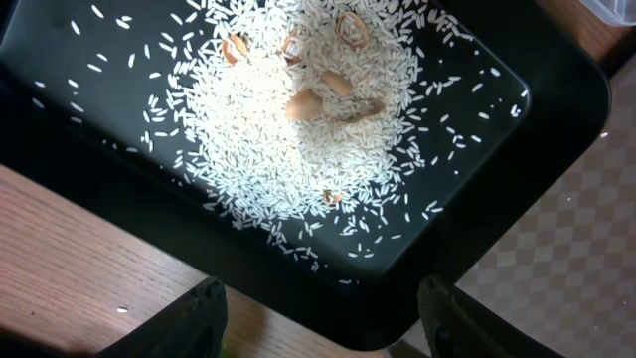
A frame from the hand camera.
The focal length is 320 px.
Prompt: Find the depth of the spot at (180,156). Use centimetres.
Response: I'd say 18.2cm.

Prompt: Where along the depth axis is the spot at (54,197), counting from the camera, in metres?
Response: 0.189m, roughly.

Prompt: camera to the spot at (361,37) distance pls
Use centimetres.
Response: The depth is 16.3cm.

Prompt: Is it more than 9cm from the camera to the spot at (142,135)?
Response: yes

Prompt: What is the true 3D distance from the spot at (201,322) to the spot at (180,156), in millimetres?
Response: It comes to 125mm.

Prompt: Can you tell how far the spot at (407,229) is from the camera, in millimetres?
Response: 204mm from the camera.

